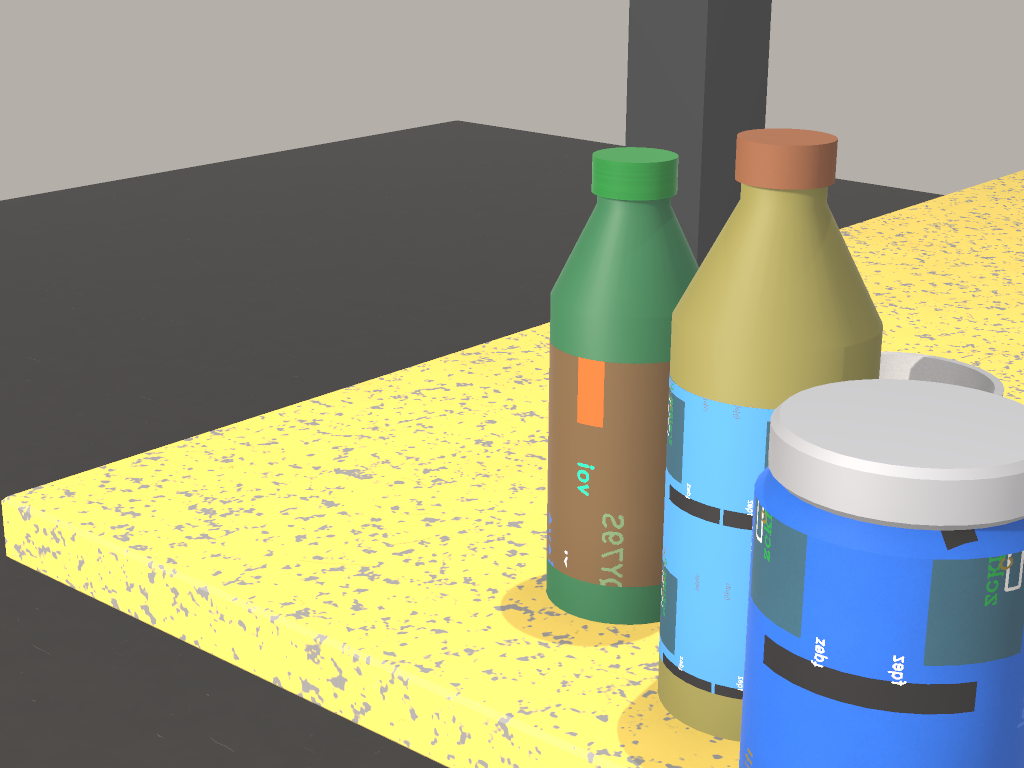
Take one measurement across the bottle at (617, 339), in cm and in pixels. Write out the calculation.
Real span ≈ 17.1 cm
Edge pixels: (587, 619), (639, 147)
Apparent span = sqrt((639 - 587)^2 + (619 - 147)^2) = 475 px
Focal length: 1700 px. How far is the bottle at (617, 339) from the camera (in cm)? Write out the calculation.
Depth = focal length * real span / apparent span = 1700 * 17.1 / 475 = 61.2 cm
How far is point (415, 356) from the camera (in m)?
3.79
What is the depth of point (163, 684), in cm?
233.7
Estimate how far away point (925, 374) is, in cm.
61.4
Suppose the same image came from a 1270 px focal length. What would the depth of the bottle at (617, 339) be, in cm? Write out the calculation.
Depth = focal length * real span / apparent span = 1270 * 17.1 / 475 = 45.7 cm
